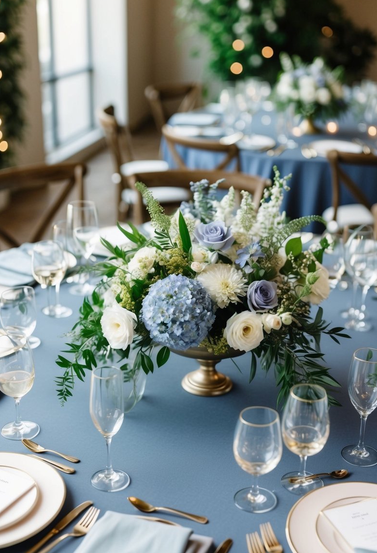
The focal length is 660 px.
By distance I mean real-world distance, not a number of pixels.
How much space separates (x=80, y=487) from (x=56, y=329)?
0.65 meters

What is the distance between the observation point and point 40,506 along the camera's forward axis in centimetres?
111

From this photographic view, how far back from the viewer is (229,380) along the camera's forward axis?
1.52 metres

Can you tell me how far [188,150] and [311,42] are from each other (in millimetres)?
4231

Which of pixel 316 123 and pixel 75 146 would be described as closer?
pixel 316 123

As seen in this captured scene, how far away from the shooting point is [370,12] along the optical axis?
854 centimetres

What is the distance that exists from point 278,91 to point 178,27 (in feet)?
17.9

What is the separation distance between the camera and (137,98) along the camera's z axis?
8.76m

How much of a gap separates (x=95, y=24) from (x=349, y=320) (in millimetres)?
6948

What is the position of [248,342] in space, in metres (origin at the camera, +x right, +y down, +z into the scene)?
(0.11, 0.13, 1.26)

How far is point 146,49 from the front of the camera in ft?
29.1

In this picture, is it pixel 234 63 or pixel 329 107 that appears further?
pixel 234 63

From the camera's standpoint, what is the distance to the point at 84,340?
1365 mm

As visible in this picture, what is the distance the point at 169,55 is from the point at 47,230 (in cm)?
516

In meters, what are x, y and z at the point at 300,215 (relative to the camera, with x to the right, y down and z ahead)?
(0.64, -0.34, 3.73)

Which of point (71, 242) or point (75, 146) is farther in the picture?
point (75, 146)

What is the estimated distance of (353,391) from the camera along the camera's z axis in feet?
4.11

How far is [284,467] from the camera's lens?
1.24 metres

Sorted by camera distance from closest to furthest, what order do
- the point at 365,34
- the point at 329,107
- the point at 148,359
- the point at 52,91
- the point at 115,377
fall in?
the point at 115,377 → the point at 148,359 → the point at 329,107 → the point at 52,91 → the point at 365,34

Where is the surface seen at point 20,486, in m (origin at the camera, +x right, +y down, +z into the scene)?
(-0.29, 0.36, 1.14)

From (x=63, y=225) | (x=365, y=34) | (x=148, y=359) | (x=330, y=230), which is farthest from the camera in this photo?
(x=365, y=34)

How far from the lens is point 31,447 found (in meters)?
1.27

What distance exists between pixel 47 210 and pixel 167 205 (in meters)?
1.87
